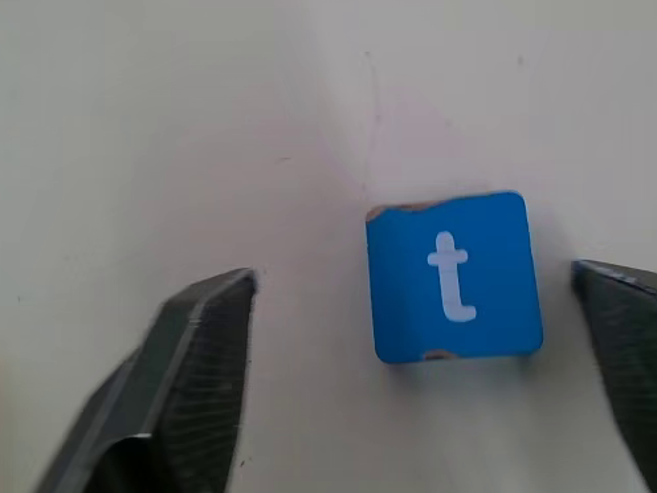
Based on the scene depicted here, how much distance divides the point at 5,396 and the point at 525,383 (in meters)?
0.115

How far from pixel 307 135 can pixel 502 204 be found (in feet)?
0.161

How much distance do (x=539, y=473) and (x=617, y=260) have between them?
0.046 metres

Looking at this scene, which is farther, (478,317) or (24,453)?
(24,453)

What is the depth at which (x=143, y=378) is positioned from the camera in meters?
0.065

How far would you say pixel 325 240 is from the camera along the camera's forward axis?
0.117m

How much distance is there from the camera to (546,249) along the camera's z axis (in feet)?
0.354

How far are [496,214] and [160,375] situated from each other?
0.221ft

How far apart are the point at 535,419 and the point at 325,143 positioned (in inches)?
2.96

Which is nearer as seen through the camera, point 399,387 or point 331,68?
point 399,387

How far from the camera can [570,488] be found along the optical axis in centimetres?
9.5

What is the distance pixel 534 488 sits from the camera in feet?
0.316

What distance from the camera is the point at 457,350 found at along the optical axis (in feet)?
0.315

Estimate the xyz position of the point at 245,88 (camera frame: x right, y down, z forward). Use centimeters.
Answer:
(-2.0, -3.9, 13.1)

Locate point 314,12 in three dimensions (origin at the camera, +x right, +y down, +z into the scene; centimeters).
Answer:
(-0.3, -5.8, 13.2)

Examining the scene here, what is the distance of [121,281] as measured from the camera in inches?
4.88

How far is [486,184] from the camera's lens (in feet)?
0.374

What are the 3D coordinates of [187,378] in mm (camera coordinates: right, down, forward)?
(-18, 17, 68)

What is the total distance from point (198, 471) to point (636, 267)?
9.1cm

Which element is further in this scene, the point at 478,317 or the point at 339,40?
the point at 339,40

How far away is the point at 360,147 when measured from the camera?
121 millimetres
